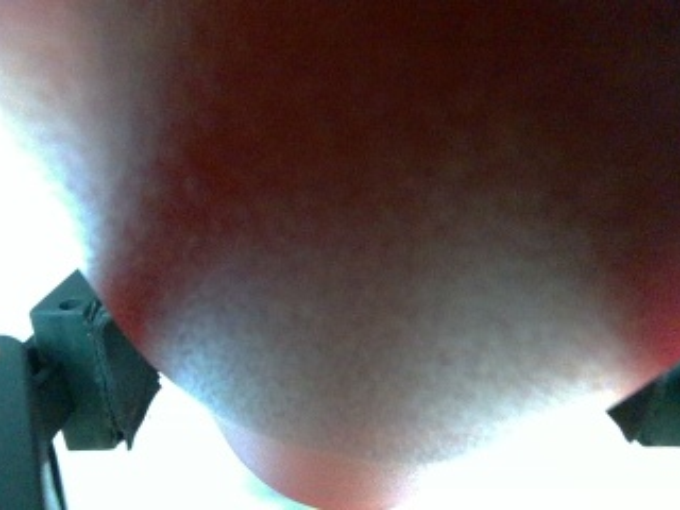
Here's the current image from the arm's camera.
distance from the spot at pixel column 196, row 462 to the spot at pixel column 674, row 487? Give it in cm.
roughly 17 cm
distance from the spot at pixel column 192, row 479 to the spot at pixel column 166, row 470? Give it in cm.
roughly 1 cm
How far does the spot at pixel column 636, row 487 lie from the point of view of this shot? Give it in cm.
roughly 16 cm
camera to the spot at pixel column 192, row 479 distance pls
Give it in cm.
roughly 16 cm
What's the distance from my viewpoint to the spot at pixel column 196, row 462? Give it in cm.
roughly 16 cm
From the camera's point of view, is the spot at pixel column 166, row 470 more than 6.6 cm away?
yes
